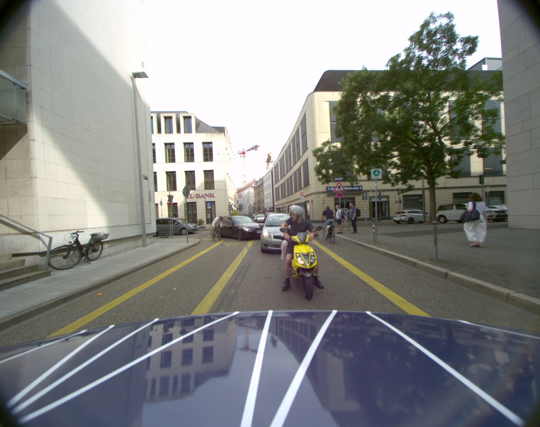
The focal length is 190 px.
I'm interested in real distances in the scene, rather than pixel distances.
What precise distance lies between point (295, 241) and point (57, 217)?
23.4 feet

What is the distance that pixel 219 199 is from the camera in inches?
976

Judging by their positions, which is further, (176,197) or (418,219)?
(176,197)

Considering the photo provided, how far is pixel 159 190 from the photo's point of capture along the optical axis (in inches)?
952

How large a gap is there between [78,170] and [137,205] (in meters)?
3.24

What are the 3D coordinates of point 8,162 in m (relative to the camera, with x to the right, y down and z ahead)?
(-6.95, -1.40, 5.02)

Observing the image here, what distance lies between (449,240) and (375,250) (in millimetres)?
3255

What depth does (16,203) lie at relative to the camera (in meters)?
5.06

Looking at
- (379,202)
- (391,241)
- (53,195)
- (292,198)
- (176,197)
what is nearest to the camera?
(53,195)

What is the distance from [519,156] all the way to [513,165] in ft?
1.40

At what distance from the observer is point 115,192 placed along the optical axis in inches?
317

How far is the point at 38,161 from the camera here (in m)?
5.24

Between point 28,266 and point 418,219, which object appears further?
point 418,219

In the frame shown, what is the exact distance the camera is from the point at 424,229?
38.3 feet

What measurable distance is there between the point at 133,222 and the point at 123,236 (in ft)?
3.34

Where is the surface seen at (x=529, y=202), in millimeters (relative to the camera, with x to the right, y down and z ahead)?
(11035, -556, 8082)

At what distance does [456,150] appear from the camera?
42.7 feet

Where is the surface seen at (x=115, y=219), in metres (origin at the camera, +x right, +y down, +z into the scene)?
(-6.56, 0.14, 8.00)

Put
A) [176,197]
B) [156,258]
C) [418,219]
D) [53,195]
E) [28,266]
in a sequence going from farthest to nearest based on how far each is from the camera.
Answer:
[176,197] > [418,219] > [156,258] > [53,195] > [28,266]

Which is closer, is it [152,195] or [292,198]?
[152,195]

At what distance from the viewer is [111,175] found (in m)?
7.91

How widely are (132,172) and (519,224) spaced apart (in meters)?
18.0

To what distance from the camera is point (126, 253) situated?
8.70 meters
